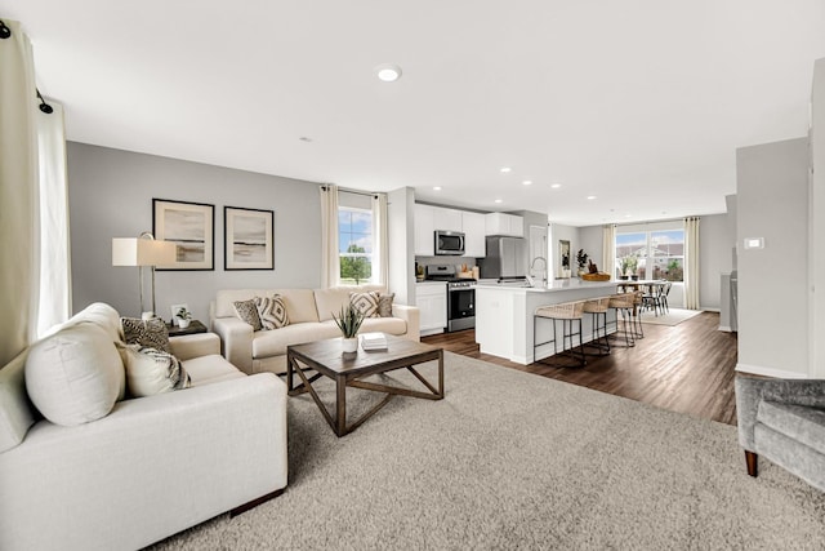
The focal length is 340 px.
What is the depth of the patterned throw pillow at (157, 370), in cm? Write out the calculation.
Edge pixels: (116, 344), (189, 386)
Actual size ≈ 40.2 cm
Size in pixels = √((189 − 116)² + (386 − 344)²) = 84 px
Distance from the camera = focal length × actual size ÷ size in pixels = 340 × 40.2 ÷ 84 = 162.7 cm
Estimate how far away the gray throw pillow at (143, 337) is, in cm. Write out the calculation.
Edge pixels: (122, 334), (168, 334)
Actual size ≈ 34.1 cm
Size in pixels = 168 − 122 = 46 px
Distance from the camera = focal length × actual size ÷ size in pixels = 340 × 34.1 ÷ 46 = 252.0 cm
